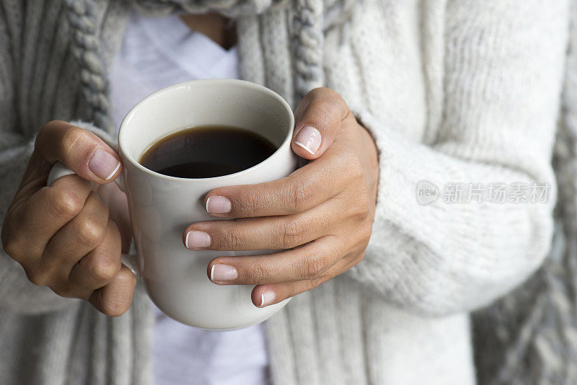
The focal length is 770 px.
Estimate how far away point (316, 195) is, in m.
0.359
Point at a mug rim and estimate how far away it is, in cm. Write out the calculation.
Location: (207, 81)
Endpoints: (117, 140), (292, 114)
Span in the image = √((292 - 117)² + (140 - 114)²) = 177 px
Physical span ≈ 8.4 cm
Depth = focal length × physical span / span in the image = 770 × 8.4 / 177 = 36.5 cm
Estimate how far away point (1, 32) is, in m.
0.489
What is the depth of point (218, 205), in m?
0.331
